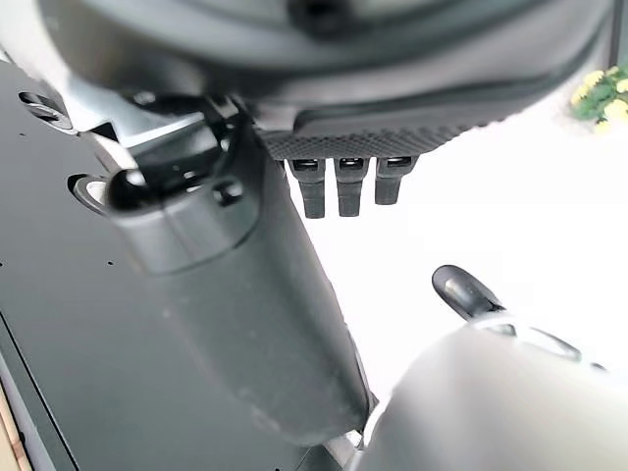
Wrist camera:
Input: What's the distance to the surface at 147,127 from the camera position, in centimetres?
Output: around 5 cm
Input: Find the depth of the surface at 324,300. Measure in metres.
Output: around 0.09 m
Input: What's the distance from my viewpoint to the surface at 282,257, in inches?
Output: around 3 in
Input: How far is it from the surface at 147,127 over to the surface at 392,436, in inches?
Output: around 6 in
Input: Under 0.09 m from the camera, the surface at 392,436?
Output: no
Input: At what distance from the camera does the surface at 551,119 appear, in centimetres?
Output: around 51 cm
